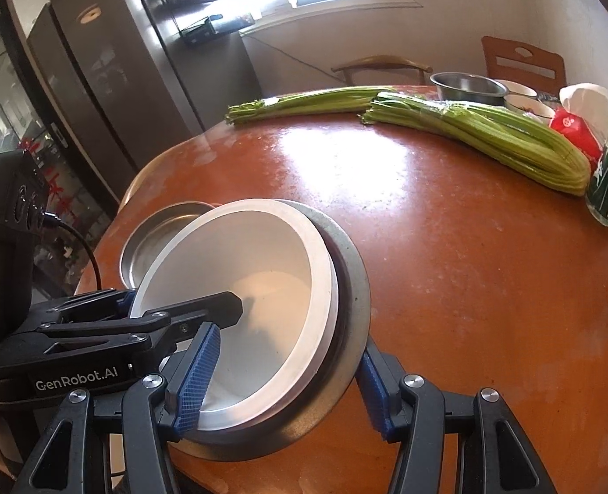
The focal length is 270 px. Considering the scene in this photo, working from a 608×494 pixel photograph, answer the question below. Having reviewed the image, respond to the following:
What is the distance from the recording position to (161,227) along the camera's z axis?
315 mm

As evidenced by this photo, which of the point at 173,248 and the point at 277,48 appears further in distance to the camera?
the point at 277,48

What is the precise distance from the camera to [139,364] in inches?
2.98

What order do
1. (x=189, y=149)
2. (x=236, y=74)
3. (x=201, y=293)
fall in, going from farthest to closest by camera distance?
1. (x=236, y=74)
2. (x=189, y=149)
3. (x=201, y=293)

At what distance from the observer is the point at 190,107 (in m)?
0.875

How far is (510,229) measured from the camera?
0.230 metres

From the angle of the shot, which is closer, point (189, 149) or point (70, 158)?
point (189, 149)

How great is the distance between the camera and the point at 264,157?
1.484ft

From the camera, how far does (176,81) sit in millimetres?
786

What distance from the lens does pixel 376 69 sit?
1.073 m

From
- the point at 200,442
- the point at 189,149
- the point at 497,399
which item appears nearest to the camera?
the point at 497,399

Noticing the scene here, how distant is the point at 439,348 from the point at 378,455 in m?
0.092

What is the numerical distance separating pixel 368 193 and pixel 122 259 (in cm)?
30.7

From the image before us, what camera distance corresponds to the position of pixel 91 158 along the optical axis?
1.199 metres

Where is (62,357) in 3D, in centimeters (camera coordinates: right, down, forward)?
(-7.9, 3.6, 5.7)

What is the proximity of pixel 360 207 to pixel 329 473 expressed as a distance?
0.873ft

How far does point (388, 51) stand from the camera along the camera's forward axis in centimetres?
99.9

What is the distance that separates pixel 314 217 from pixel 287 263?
27 mm

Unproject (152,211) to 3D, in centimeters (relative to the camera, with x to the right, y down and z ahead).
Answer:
(-27.5, -6.8, 43.6)

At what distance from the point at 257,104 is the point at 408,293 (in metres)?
0.560

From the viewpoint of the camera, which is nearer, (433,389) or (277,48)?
(433,389)

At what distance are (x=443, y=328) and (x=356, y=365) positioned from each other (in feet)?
0.451

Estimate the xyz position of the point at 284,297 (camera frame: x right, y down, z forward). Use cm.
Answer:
(-1.0, 2.6, 13.7)
